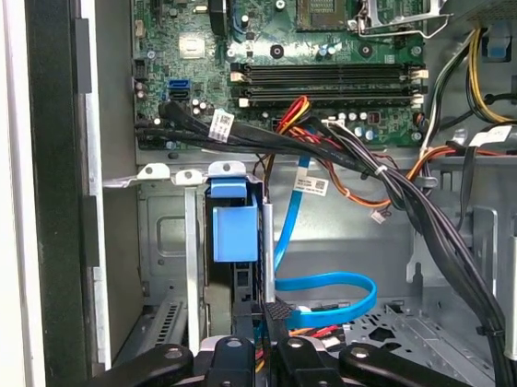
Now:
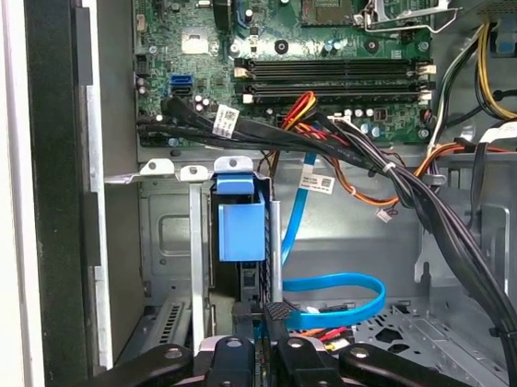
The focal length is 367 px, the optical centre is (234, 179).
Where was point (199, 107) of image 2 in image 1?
[196, 110]
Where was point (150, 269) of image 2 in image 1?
[148, 269]
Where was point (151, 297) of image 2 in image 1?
[149, 296]
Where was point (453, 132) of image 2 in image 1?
[446, 135]
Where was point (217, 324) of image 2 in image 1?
[212, 323]
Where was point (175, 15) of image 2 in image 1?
[173, 20]
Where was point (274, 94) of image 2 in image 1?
[269, 98]
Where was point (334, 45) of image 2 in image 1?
[328, 50]
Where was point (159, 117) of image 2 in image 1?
[157, 121]
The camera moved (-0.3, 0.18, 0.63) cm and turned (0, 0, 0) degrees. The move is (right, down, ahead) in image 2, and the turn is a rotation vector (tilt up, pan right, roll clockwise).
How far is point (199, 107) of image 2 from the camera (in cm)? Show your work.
Same point in image 1: (196, 110)
Lens distortion: small
Without the rotation = (196, 110) rotated by (0, 0, 0) degrees = (196, 110)
Parallax in x = 196 - 199 = -3 px, too small to triangulate
Depth ≈ 29.2 cm
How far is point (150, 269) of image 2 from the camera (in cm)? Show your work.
Same point in image 1: (148, 269)
Lens distortion: small
Without the rotation = (148, 269) rotated by (0, 0, 0) degrees = (148, 269)
Parallax in x = 148 - 150 = -2 px, too small to triangulate
Depth ≈ 31.8 cm
